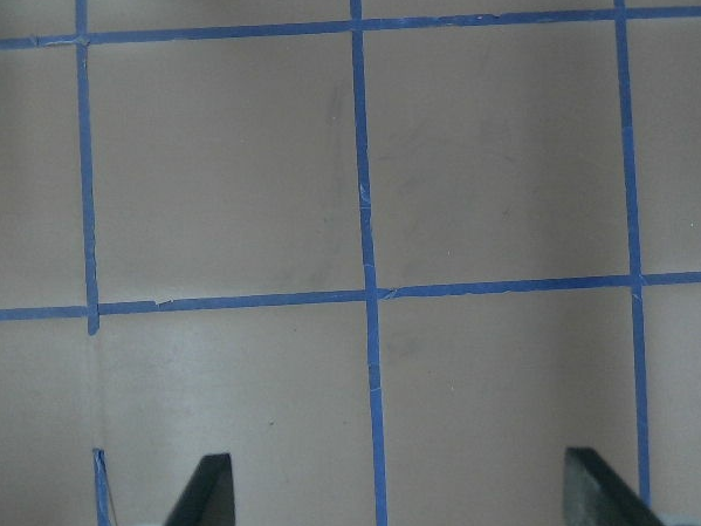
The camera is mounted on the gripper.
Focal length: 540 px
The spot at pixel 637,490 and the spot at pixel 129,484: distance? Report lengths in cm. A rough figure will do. 45
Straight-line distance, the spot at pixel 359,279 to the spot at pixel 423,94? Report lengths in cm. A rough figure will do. 17
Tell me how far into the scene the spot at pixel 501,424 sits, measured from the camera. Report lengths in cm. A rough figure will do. 48
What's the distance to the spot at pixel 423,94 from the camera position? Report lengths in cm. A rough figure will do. 49
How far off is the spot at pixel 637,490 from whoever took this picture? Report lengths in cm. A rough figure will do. 49
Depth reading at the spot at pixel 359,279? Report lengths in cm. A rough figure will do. 48
